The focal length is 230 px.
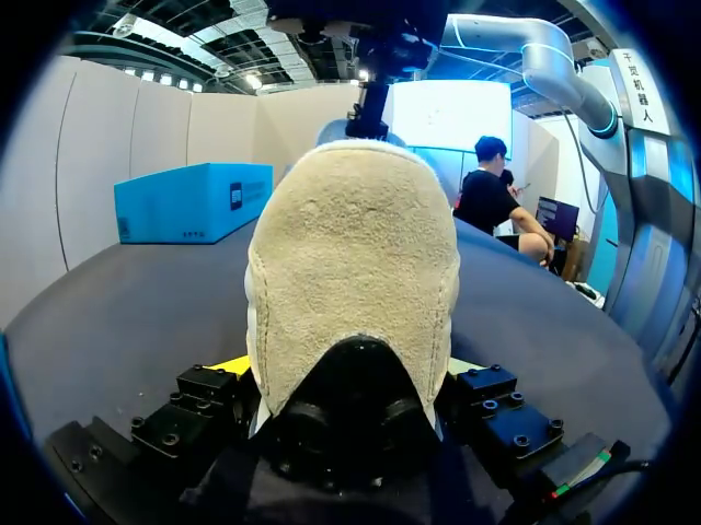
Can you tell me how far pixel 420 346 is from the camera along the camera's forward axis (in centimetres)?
6.6

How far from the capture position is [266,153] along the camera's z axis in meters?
2.330

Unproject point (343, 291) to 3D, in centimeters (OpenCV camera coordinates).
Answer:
(-0.1, 0.6, 6.3)

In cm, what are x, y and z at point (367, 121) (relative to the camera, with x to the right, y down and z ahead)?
(1.8, -14.3, 19.3)

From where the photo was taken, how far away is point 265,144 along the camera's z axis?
90.22 inches

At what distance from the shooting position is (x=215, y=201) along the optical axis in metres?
0.339

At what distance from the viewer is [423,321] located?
0.066 meters

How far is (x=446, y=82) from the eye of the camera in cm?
132.3

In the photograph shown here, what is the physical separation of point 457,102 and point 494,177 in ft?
2.930

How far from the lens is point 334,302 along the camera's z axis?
0.063 m

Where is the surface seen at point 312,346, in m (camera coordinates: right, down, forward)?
(-0.010, 0.022, 0.063)

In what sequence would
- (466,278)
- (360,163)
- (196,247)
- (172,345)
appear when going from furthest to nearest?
(196,247) → (466,278) → (172,345) → (360,163)

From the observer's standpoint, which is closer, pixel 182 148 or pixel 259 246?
pixel 259 246

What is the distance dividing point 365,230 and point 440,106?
81.12 inches

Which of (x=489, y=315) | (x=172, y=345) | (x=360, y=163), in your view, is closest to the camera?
(x=360, y=163)

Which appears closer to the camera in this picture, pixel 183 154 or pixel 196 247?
pixel 196 247

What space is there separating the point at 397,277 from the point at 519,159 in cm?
268.9

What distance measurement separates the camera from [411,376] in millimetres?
64

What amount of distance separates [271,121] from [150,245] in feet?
8.228

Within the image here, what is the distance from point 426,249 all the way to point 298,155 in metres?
2.568

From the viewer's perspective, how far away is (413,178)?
2.51 inches

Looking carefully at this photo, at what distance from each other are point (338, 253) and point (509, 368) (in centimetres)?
16.6

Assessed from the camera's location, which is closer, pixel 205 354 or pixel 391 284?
pixel 391 284
